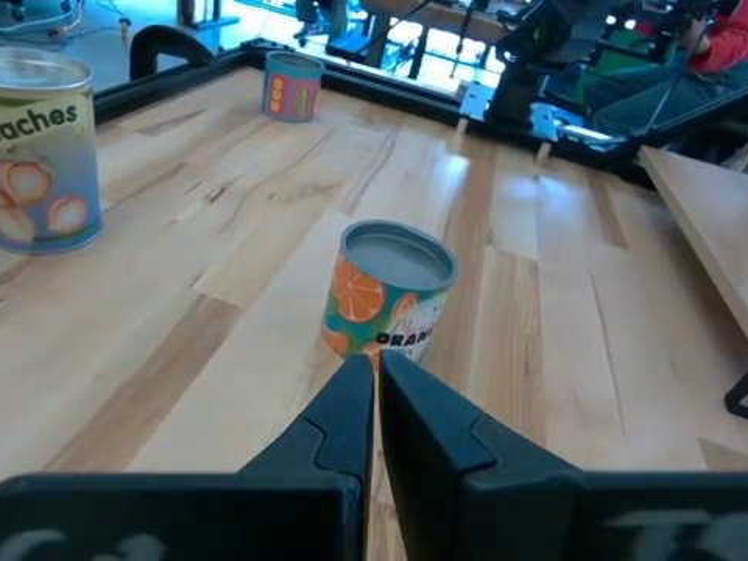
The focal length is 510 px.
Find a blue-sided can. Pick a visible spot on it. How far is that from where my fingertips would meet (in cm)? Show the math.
Where the fingertips would meet: at (373, 373), depth ≈ 11.0 cm
Blue-sided can: at (21, 86), depth ≈ 24.7 cm
Ahead = object depth − fingertip depth = 24.7 − 11.0 = 13.7 cm
Right of the fingertips ≈ -16.1 cm
Down from the fingertips ≈ -11.7 cm
Total distance = √(ahead² + right² + down²) = √(13.7² + (-16.1)² + (-11.7)²) = 24.2 cm
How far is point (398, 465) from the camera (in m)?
0.09
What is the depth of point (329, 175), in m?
0.47
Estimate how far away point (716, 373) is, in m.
0.34
